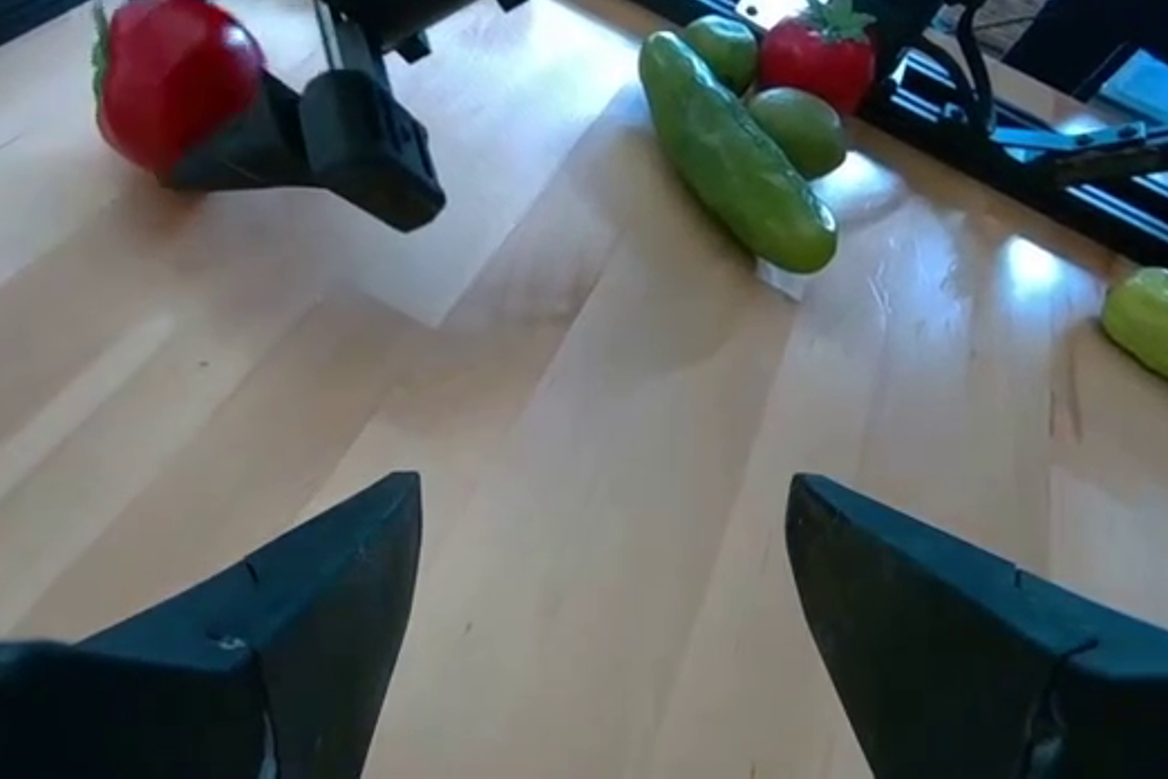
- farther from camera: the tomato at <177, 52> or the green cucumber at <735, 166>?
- the green cucumber
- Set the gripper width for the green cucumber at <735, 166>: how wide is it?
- 44 millimetres
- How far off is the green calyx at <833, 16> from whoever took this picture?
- 420 millimetres
